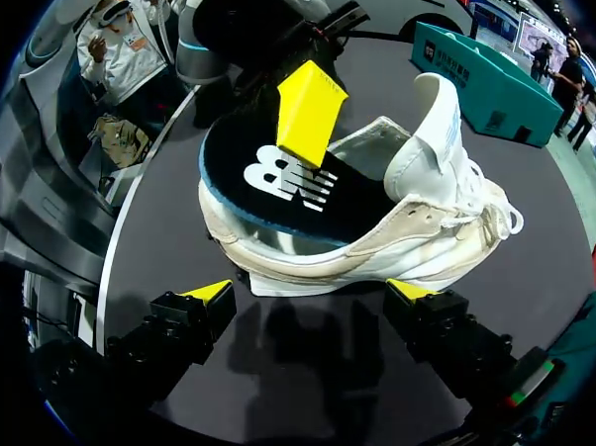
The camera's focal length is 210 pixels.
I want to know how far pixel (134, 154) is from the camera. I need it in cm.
Around 114.9 cm.
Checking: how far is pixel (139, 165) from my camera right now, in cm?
Looks like 68.3 cm.
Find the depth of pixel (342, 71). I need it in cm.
It's about 38.4 cm away.
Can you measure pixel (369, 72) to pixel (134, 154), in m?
Approximately 1.602 m.
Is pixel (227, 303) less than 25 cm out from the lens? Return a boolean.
true
